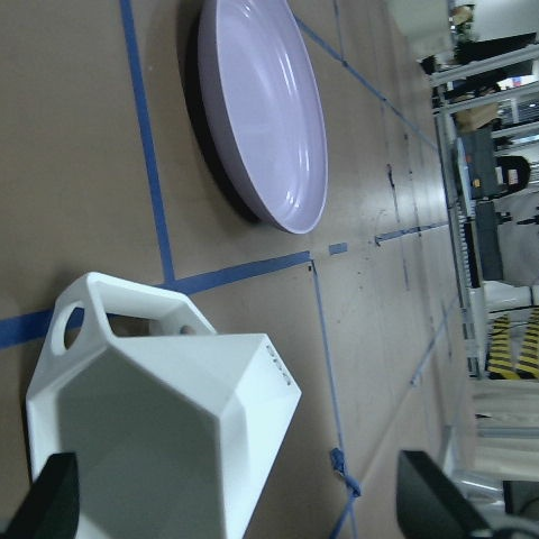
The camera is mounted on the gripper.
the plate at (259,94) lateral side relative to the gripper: right
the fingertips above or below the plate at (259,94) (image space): below
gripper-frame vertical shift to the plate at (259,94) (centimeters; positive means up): +16.8
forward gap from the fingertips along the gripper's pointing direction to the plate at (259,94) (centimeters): 26.1
